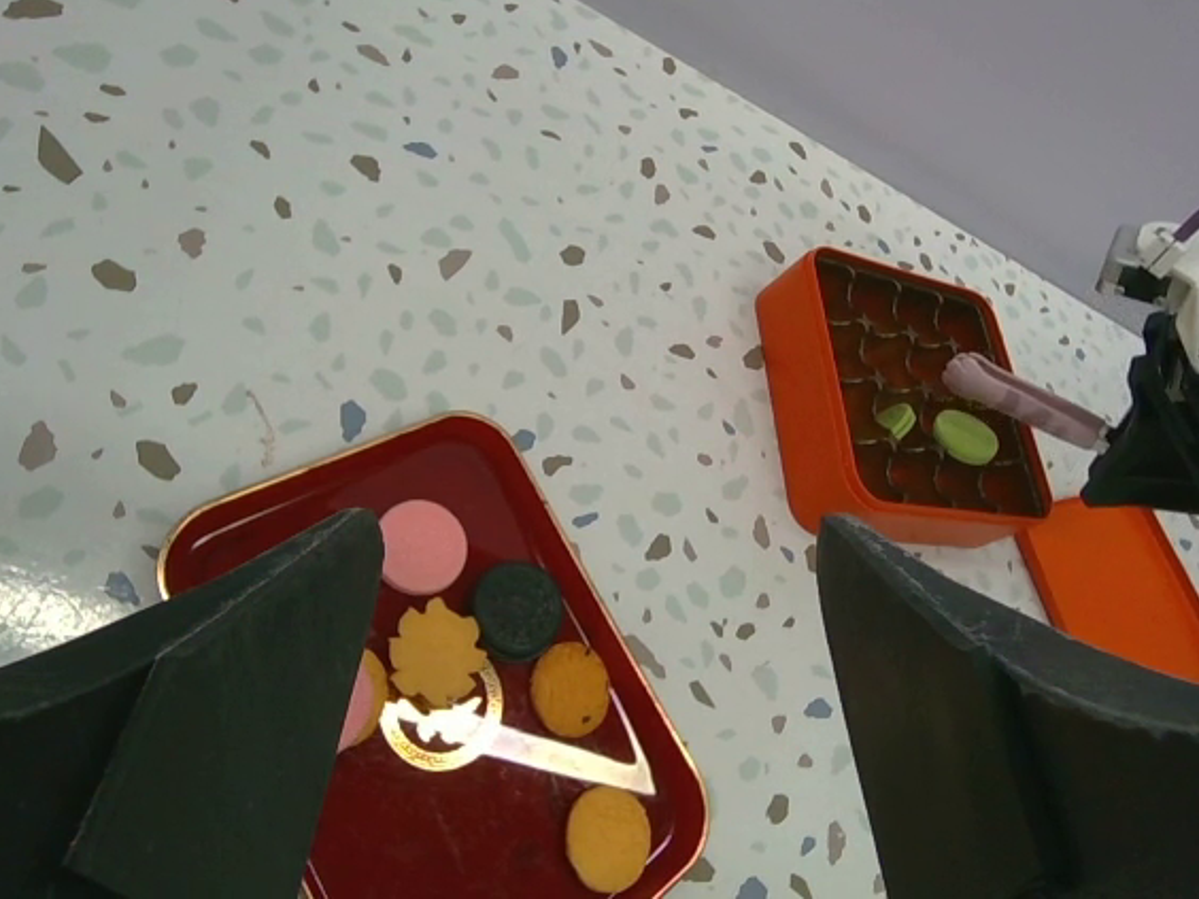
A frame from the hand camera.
As the image shows it, is the orange box at (794, 413) left or right of the red tray at (483, 496)?

Right.

Image-space vertical direction needed to move the cookie at (517, 608) onto the orange box at (794, 413): up or down?

Up.

Would you say the cookie at (517, 608) is wider than 7.7 centimetres? Answer yes or no.

No.

